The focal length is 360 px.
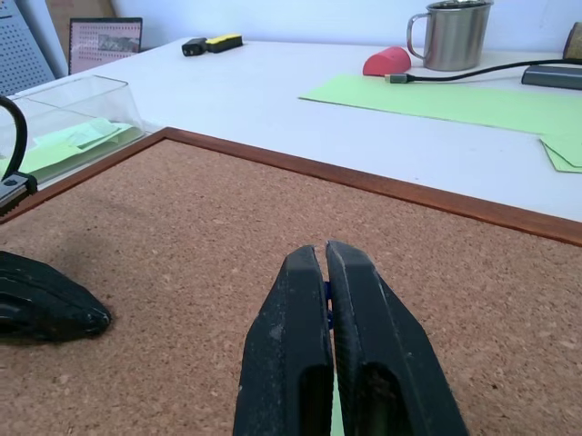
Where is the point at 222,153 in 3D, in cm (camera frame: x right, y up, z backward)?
(-5.4, 5.4, -30.0)

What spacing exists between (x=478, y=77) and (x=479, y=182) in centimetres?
25.5

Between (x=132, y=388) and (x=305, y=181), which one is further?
(x=305, y=181)

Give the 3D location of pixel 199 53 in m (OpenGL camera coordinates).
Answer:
(-0.175, 0.333, -0.713)

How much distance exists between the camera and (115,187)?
0.274m

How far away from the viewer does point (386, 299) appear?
0.071 meters

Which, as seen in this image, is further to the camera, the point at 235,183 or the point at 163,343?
the point at 235,183

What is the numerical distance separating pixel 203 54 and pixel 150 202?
575mm

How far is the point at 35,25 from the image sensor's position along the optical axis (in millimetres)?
1004

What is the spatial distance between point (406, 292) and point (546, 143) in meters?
0.220

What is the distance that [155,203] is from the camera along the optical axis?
0.247 meters

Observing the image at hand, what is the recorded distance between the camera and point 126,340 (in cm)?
15.8

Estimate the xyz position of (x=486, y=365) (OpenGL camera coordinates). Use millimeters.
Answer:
(74, -55, -132)

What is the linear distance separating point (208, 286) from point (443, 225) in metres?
0.130

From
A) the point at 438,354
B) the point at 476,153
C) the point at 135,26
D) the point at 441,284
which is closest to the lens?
the point at 438,354

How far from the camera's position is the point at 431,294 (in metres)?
0.160

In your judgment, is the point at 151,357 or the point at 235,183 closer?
the point at 151,357

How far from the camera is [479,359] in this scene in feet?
0.441

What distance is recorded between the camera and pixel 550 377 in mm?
127

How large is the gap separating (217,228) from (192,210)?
3.0 cm

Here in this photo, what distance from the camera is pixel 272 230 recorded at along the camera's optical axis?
20.9cm

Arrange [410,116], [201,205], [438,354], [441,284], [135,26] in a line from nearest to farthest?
[438,354] → [441,284] → [201,205] → [410,116] → [135,26]

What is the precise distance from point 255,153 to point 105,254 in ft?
0.441
